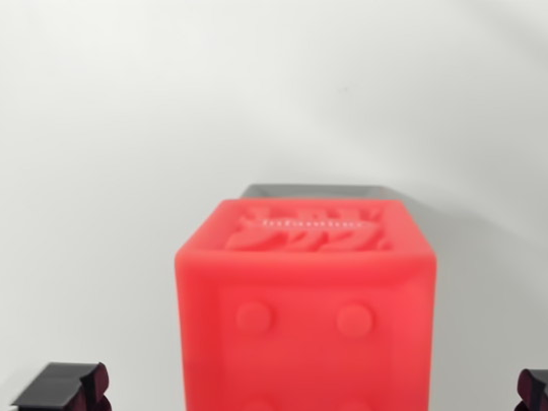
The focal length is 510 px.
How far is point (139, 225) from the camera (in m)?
0.210
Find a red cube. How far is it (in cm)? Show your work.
Pixel: (306, 294)
Edge pixels: (182, 335), (431, 338)
Apparent size = √((431 − 182)² + (338 − 335)²) = 249 px
Physical size ≈ 5.3 cm
Depth = focal length × physical size ÷ apparent size = 510 × 5.3 ÷ 249 = 10.9 cm
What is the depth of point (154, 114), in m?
0.198
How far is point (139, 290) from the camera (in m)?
0.218
